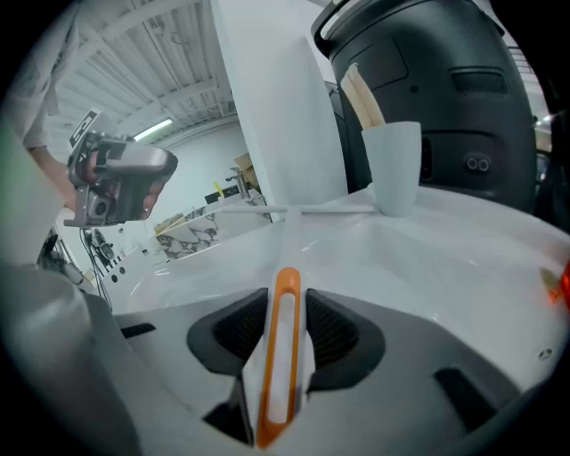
does the spot at (203,120) exceed 1000 millimetres in distance from the camera
Return JSON. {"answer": true}
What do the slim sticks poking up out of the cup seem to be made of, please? They appear to be made of wood.
Range to the spot at (260,105) (mm)? Return JSON. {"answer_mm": 250}
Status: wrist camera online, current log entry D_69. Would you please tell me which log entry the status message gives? Log entry D_69
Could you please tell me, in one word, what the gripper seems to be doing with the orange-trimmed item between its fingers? Holding
How far away from the viewer does the white cup located at (392,169) sit (mm)? Return JSON. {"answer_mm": 133}
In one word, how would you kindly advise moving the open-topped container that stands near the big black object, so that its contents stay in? Upright
